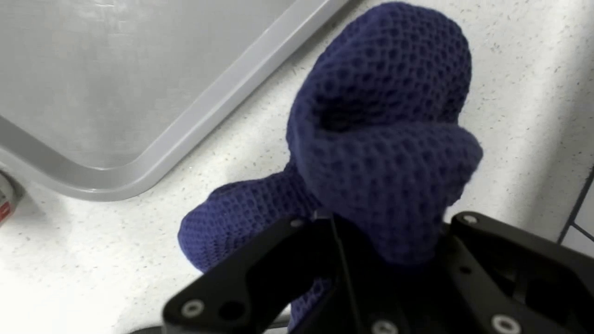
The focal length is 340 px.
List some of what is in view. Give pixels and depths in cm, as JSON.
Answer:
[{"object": "tray", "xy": [199, 116], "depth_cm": 24.1}]

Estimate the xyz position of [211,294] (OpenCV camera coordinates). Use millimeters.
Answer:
(-23, 33, 89)

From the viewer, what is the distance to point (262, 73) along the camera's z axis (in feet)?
0.756

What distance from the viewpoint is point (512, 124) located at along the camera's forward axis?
29.3 centimetres

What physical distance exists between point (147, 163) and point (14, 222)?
0.123 meters

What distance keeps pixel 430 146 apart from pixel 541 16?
0.231m

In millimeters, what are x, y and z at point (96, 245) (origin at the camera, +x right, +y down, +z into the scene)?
(-173, 67, 292)

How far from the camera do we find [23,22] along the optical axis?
20.6 cm

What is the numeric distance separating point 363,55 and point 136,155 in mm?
210

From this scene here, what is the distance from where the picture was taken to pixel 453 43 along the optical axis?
115mm

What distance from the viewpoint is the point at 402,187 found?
9.4 cm

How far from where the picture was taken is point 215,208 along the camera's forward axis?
0.158 meters

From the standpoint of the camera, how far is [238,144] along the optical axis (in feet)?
0.869

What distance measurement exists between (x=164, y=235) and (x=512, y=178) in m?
0.323

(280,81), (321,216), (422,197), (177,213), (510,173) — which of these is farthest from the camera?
(510,173)

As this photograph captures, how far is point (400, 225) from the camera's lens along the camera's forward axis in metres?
0.096

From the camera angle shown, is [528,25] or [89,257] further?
[89,257]

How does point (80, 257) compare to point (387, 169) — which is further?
point (80, 257)
